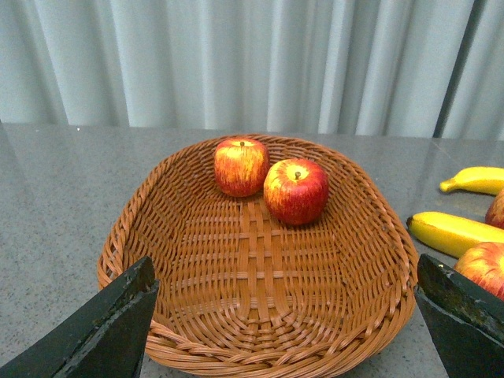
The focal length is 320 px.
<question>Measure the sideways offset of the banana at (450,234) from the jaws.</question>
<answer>It comes to 7.7 inches right.</answer>
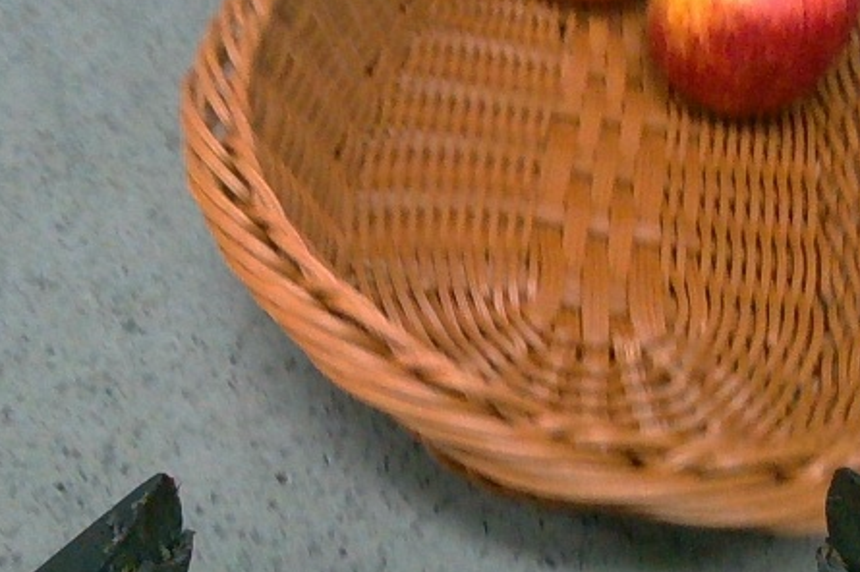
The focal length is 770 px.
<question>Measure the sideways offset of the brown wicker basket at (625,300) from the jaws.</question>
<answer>It comes to 2.1 inches right.</answer>
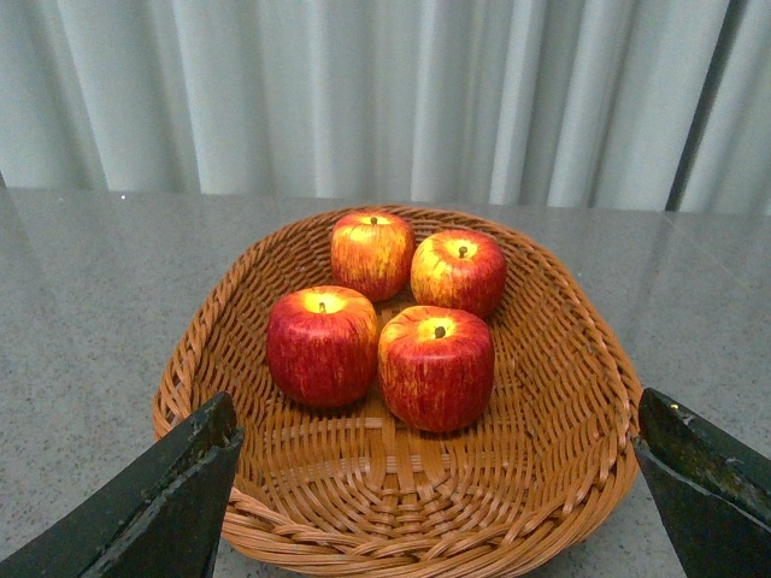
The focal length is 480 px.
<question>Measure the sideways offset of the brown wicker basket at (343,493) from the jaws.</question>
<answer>It comes to 1.2 inches left.</answer>
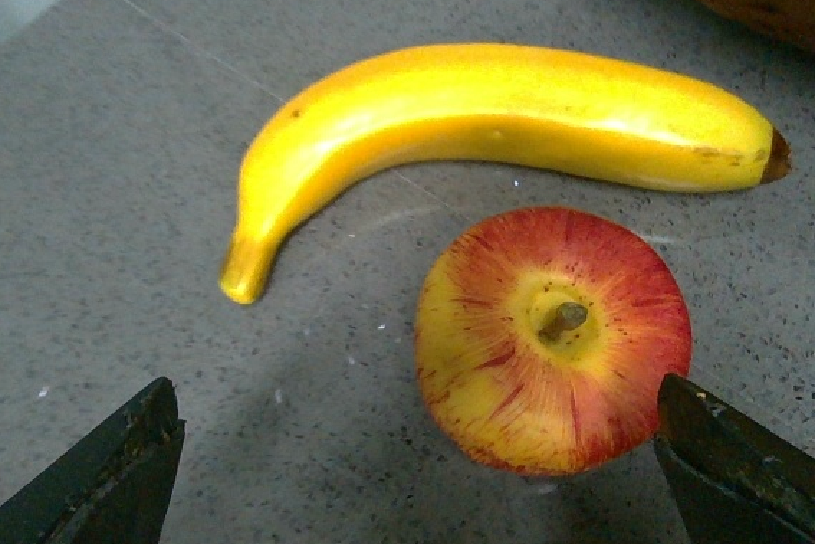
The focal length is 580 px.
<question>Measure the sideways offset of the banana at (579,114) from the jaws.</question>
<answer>It comes to 2.5 inches right.</answer>
